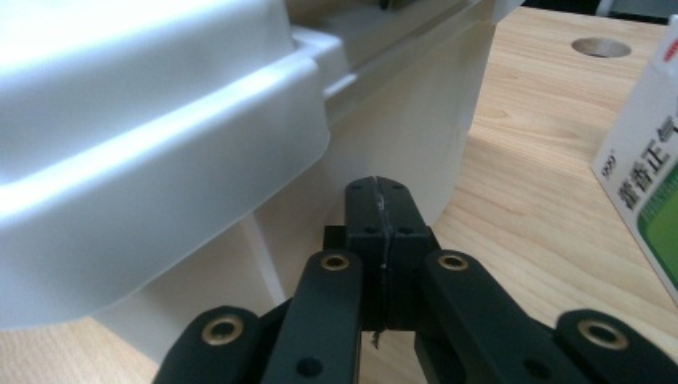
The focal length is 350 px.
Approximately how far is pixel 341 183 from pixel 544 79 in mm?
295

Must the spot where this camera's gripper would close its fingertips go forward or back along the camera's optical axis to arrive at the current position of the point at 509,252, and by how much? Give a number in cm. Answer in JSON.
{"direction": "forward", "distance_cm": 6.9}

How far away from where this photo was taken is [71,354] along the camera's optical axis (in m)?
0.16

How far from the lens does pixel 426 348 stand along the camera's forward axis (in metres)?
0.07

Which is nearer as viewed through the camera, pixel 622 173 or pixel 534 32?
pixel 622 173

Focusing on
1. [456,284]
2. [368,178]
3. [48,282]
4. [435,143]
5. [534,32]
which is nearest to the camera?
[48,282]

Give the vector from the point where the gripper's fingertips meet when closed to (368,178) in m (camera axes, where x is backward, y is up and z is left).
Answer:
(0.010, 0.010, 0.000)

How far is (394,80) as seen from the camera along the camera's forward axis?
0.10m

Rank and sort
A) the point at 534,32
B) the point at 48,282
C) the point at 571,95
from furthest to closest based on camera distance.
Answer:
the point at 534,32, the point at 571,95, the point at 48,282

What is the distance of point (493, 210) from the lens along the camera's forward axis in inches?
7.98

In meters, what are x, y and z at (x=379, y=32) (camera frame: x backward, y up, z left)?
(-0.079, 0.036, -0.009)

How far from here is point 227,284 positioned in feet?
0.26

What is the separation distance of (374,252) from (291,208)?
0.02 meters

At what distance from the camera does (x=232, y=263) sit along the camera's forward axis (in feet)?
0.25

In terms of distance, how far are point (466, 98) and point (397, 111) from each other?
9.0 cm

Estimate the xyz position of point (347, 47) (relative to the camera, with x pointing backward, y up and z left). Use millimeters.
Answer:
(-72, 30, -2)

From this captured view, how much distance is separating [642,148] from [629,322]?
0.09m

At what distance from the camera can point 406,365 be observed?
0.479 feet

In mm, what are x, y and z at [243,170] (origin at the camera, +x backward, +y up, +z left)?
(-60, 4, 16)

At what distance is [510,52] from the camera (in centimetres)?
35.0

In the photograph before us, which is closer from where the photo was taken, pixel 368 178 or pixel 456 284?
pixel 456 284

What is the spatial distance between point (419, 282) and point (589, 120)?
0.848ft

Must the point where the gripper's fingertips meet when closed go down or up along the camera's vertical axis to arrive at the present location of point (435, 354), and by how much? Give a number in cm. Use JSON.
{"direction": "down", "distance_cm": 2.6}

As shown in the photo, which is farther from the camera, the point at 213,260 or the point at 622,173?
the point at 622,173

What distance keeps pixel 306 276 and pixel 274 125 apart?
28 mm

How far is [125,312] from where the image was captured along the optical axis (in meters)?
0.07

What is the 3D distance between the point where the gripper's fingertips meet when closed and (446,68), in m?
0.07
